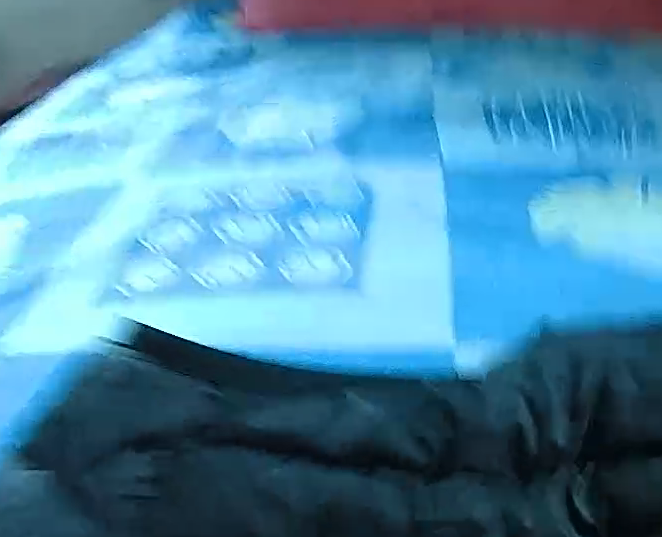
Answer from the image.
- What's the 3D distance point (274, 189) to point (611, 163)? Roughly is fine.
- The estimated distance from point (611, 163) to point (274, 189) is 242 millimetres.
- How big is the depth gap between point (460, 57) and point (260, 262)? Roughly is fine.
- The additional distance from the camera to point (460, 57), beyond point (260, 262), is 383 millimetres.
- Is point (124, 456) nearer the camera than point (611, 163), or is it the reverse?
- Of point (124, 456) and point (611, 163), the shallower in depth is point (124, 456).
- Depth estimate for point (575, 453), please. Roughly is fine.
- The camera is separated from point (575, 453) by 189 millimetres.
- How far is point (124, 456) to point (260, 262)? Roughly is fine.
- In the real scene, point (124, 456) and point (260, 262) are separated by 145 millimetres, point to point.
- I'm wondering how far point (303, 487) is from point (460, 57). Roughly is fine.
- The estimated distance from point (303, 487) to point (460, 57) is 645 millimetres.
